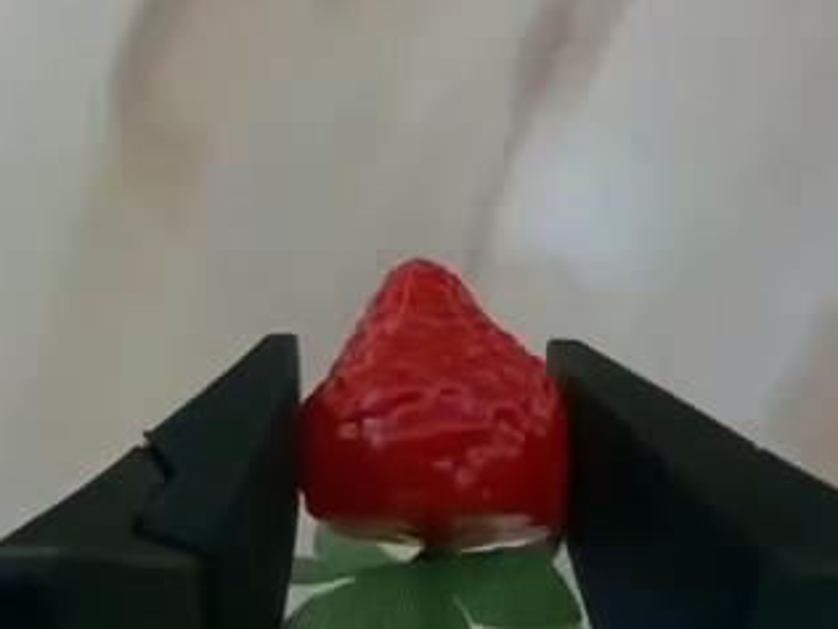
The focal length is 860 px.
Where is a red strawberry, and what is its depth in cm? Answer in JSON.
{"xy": [436, 431], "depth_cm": 8.9}
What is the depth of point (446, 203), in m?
0.25
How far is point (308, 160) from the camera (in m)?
0.25
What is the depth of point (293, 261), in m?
0.25
